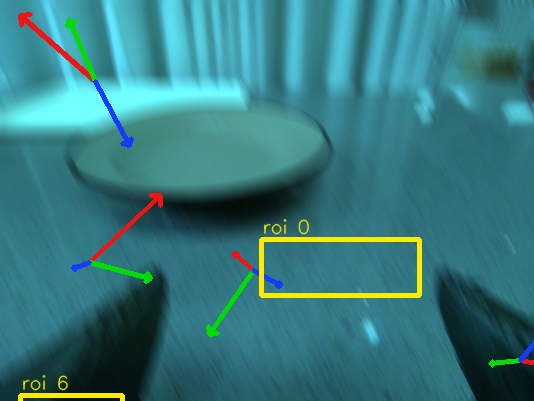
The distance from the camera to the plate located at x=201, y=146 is 0.354 meters.
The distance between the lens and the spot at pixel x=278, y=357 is 0.164 meters.
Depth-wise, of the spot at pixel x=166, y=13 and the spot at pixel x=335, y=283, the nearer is the spot at pixel x=335, y=283.
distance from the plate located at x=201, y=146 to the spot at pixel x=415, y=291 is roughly 0.249 meters
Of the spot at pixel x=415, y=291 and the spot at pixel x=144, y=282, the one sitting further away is the spot at pixel x=415, y=291.
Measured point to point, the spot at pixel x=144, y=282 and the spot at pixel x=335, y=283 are 0.144 meters apart.
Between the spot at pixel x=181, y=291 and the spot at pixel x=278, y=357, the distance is 0.073 meters.
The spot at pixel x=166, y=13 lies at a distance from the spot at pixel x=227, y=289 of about 0.634 meters.
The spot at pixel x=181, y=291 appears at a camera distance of 0.201 meters.
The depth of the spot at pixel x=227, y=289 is 0.203 meters.
